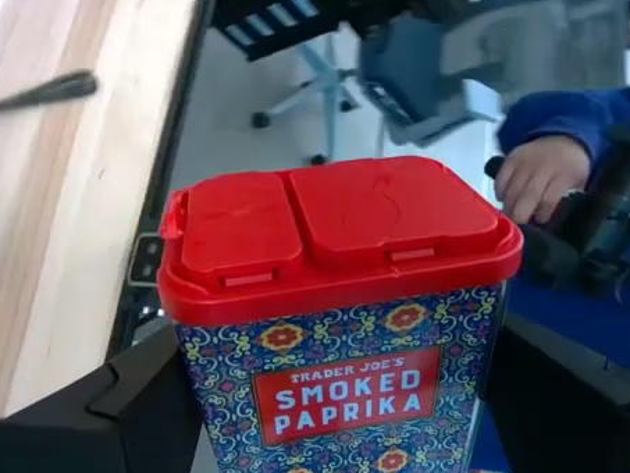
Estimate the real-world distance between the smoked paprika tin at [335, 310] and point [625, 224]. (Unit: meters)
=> 0.299 meters
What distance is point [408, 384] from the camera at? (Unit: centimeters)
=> 8.6 centimeters
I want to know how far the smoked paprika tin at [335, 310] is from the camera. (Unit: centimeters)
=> 7.4 centimeters
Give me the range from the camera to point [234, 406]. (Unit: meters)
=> 0.082 meters
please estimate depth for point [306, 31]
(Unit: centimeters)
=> 67.1 centimeters
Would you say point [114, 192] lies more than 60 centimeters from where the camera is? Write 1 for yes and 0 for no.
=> 0
